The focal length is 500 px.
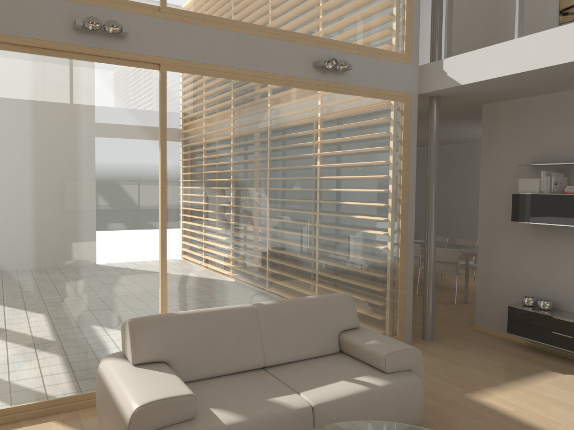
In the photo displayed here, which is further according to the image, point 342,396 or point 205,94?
point 205,94

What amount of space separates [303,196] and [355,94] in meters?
1.17

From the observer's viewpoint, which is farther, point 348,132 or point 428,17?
point 428,17

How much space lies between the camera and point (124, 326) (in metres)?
3.19

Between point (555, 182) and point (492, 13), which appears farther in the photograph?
point (492, 13)

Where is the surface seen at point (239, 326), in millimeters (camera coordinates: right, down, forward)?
(-327, 768, 3429)

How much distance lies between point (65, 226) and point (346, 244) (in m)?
2.57

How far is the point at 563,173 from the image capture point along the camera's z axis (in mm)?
5025

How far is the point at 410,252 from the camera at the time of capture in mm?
5374

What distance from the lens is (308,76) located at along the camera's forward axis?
4.60 m

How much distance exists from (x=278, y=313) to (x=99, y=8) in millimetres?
2604

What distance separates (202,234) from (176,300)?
0.58 m

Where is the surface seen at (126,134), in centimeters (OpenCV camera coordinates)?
(-124, -62, 383)

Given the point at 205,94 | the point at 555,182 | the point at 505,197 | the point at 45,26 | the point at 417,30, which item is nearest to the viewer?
the point at 45,26

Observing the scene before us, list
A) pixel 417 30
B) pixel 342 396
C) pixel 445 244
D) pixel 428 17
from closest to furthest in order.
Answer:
pixel 342 396 → pixel 417 30 → pixel 445 244 → pixel 428 17

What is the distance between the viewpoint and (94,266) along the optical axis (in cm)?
377

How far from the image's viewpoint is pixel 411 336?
5449 mm

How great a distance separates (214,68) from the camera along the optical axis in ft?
13.6

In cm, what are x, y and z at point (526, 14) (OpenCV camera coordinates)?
(260, -219, 541)

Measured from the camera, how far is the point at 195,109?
4080mm

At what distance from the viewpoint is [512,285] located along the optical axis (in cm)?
561

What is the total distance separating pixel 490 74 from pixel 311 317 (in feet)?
9.07

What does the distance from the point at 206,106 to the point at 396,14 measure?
235 centimetres
